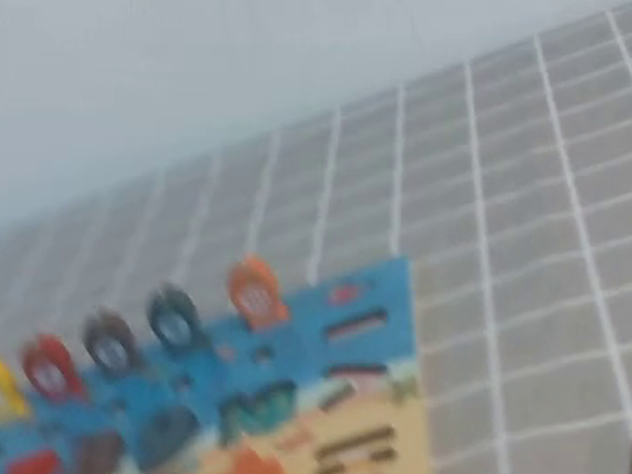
Would the point at (351, 102) be farther from the viewpoint than the point at (278, 233)? yes
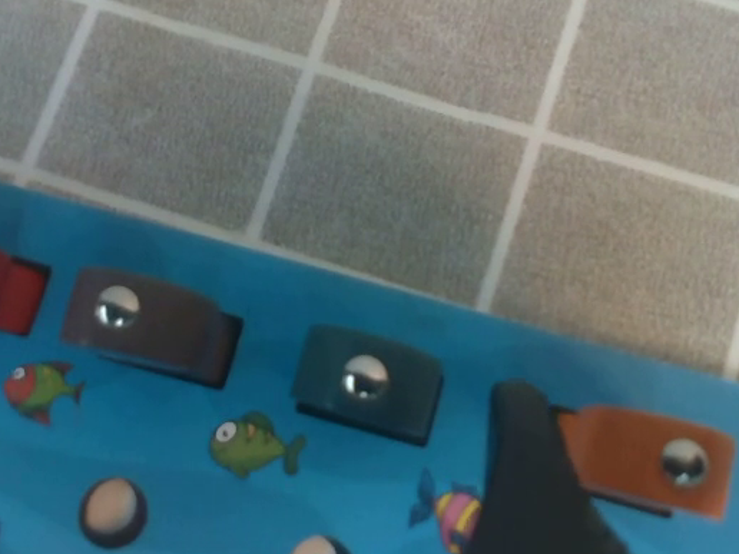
Would the point at (2, 544) be farther from the viewpoint than the point at (304, 56)? no
